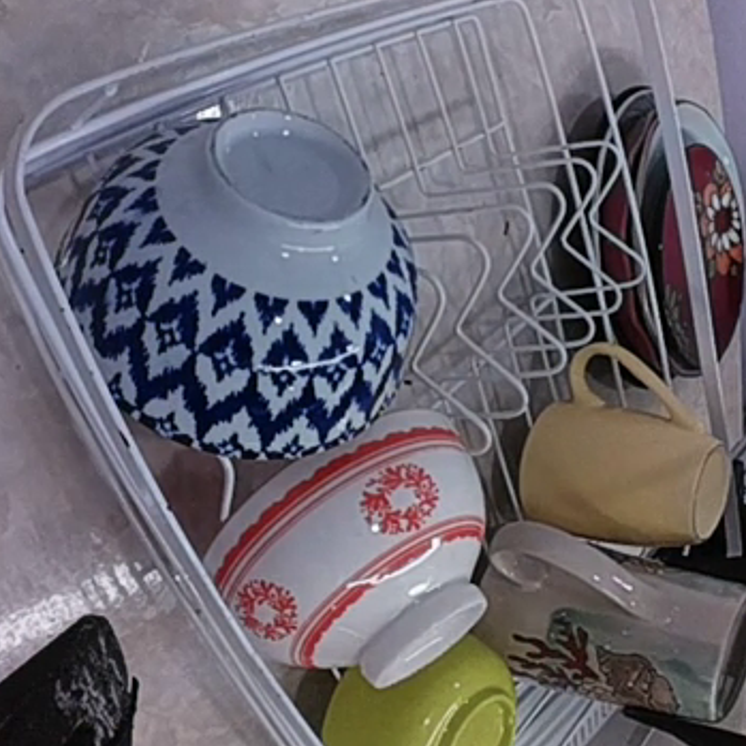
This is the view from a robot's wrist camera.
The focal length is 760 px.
After a horizontal flip of this frame, like a selfie preview, where would the blue zigzag bowl at (236,263) appear: left or right?
Answer:
right
Is the mug at (616,475) neither left of the centre nor in the exact middle of the photo?
Answer:
yes
